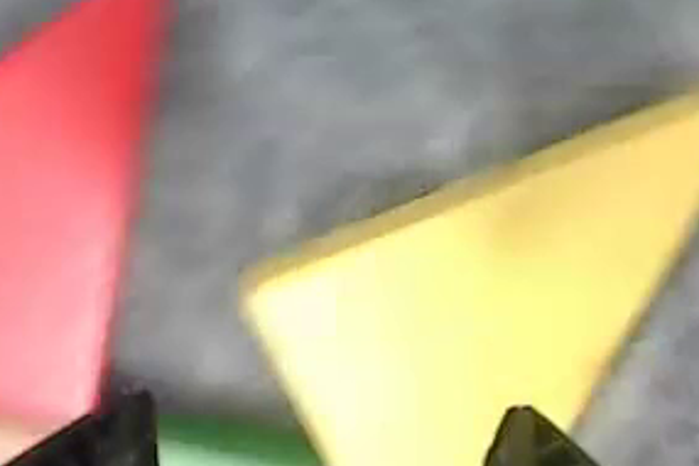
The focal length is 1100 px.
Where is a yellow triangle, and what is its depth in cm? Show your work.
Location: (489, 295)
Edge pixels: (357, 223), (599, 372)
Apparent span = √((599 − 357)² + (372 − 223)²) = 284 px
True span ≈ 4.0 cm
Distance from the camera = focal length × true span / apparent span = 1100 × 4.0 / 284 = 15.5 cm
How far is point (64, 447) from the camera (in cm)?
11.2
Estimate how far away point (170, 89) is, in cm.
14.1
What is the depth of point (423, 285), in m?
0.147
